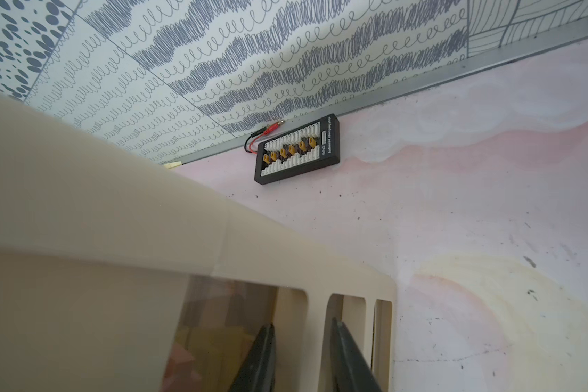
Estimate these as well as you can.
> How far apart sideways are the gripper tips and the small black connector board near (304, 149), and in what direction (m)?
0.004 m to the right.
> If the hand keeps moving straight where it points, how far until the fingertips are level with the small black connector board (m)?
0.275 m.
